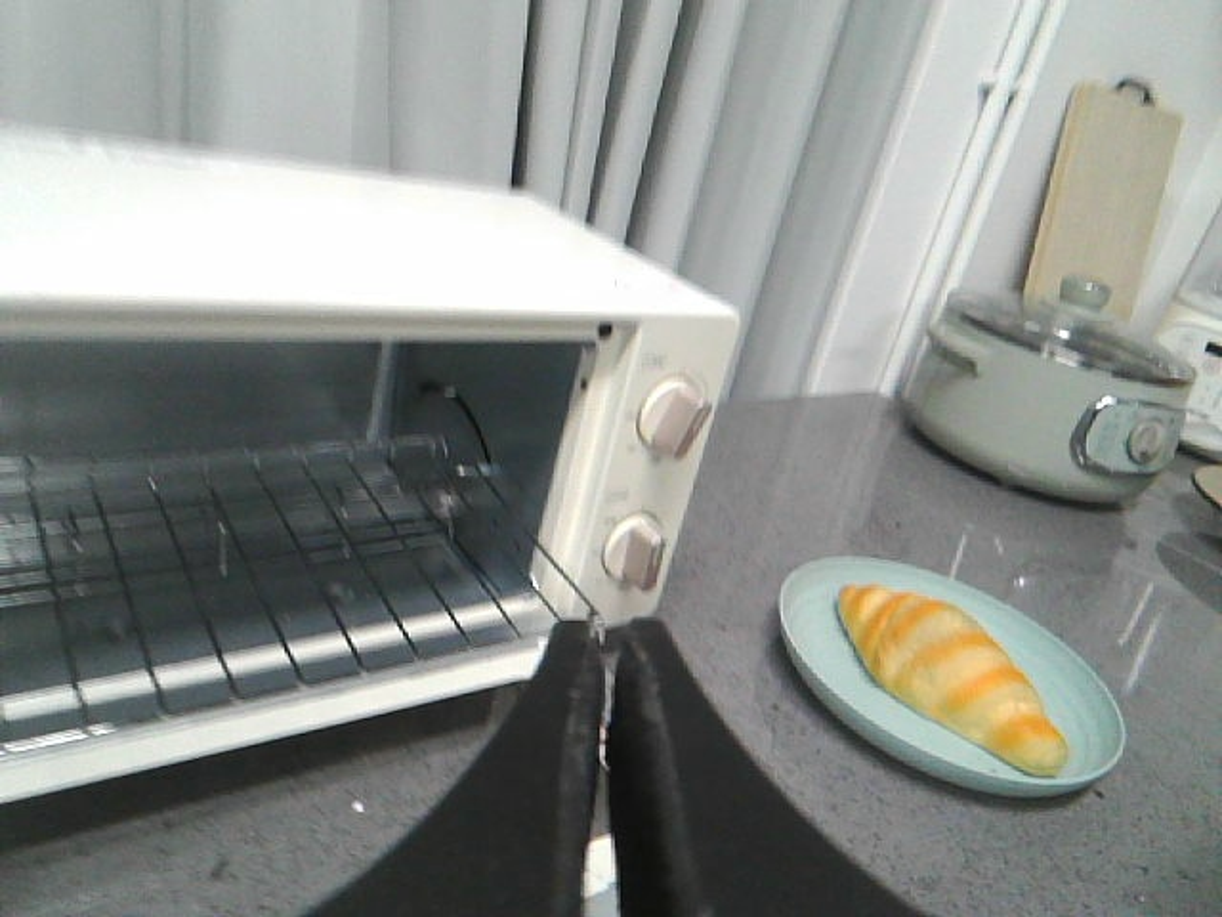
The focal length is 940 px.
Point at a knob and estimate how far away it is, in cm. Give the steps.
Position in the image: (634, 549)
Opposite edges: (624, 581), (646, 514)
Apparent size = sqrt((646 - 624)^2 + (581 - 514)^2) = 71 px
Real size ≈ 3.6 cm
Depth = focal length * real size / apparent size = 940 * 3.6 / 71 = 47.7 cm
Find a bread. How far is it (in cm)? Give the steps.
Position in the image: (923, 648)
Opposite edges: (929, 715), (981, 628)
Apparent size = sqrt((981 - 929)^2 + (715 - 628)^2) = 101 px
Real size ≈ 6.0 cm
Depth = focal length * real size / apparent size = 940 * 6.0 / 101 = 55.8 cm
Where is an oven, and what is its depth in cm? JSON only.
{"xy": [346, 430], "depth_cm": 59.5}
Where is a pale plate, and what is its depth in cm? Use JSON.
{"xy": [1079, 705], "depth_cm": 57.2}
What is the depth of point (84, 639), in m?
0.385
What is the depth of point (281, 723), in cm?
36.9
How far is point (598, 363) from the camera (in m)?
0.411
